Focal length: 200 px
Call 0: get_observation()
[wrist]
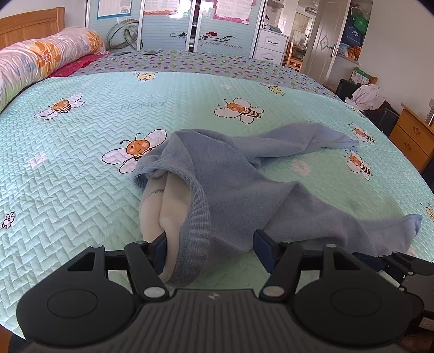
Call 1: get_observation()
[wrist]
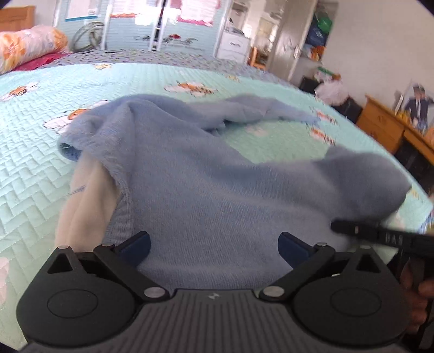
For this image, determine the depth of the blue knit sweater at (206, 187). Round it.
20 cm

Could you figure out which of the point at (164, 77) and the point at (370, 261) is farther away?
The point at (164, 77)

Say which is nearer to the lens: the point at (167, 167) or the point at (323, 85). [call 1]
The point at (167, 167)

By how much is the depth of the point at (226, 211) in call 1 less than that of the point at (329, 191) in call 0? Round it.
18 cm

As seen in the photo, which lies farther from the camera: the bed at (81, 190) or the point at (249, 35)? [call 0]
The point at (249, 35)

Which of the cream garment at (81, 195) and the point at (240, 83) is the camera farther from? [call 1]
The point at (240, 83)

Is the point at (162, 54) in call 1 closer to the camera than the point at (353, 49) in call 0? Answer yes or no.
Yes

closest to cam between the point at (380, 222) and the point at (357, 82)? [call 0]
The point at (380, 222)

